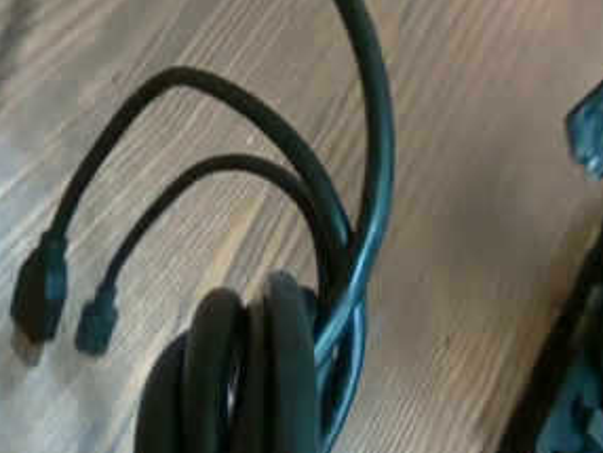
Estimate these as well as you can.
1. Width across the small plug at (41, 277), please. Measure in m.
I'd put it at 0.021 metres.
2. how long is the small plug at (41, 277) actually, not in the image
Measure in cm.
I'd say 4.4 centimetres.
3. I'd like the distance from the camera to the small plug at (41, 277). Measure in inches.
It's 11.3 inches away.
